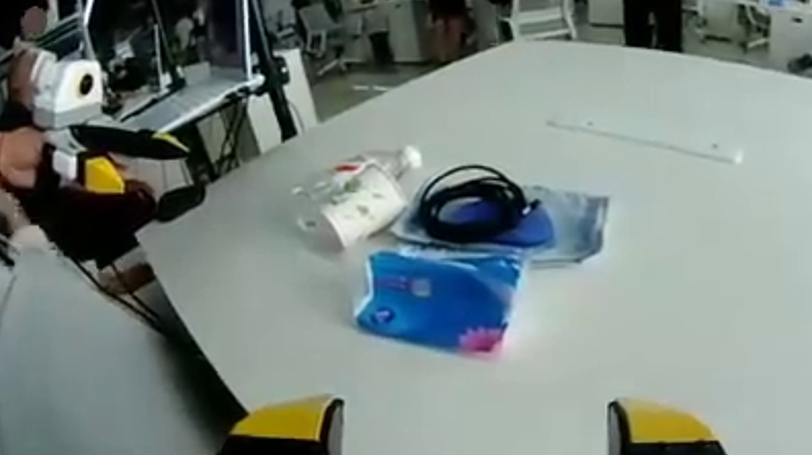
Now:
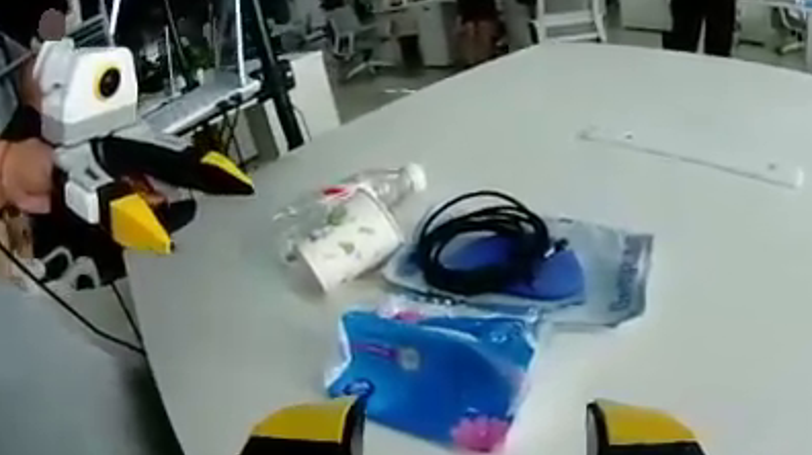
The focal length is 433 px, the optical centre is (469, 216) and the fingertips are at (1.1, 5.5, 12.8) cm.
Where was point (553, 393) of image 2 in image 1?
[536, 311]
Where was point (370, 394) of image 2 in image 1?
[391, 319]
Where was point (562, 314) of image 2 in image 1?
[538, 255]
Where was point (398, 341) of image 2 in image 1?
[414, 274]
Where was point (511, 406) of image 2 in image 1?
[505, 317]
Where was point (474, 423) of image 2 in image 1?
[476, 332]
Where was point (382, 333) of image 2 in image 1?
[401, 268]
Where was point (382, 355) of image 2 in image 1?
[399, 288]
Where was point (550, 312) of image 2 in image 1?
[529, 254]
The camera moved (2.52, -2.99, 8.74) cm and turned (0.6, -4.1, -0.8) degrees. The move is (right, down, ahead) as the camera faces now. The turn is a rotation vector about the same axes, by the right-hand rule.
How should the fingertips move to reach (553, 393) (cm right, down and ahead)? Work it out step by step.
Same point in image 1: (536, 311)
Lens distortion: too large to triangulate
Depth: about 25.3 cm
Right of the camera: about 5.3 cm
Down from the camera: about 11.2 cm
Offset = (right, down, depth) - fingertips = (5.3, 11.2, 25.3) - (1.1, 5.5, 12.8) = (4.2, 5.7, 12.5) cm
Would the fingertips close on that exact spot? no
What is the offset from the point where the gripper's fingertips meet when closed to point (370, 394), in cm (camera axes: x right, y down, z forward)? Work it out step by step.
Same point in image 1: (391, 319)
Lens distortion: too large to triangulate
Depth: about 26.4 cm
Right of the camera: about -6.5 cm
Down from the camera: about 11.8 cm
Offset = (right, down, depth) - fingertips = (-6.5, 11.8, 26.4) - (1.1, 5.5, 12.8) = (-7.6, 6.3, 13.6) cm
Would the fingertips close on that exact spot? no
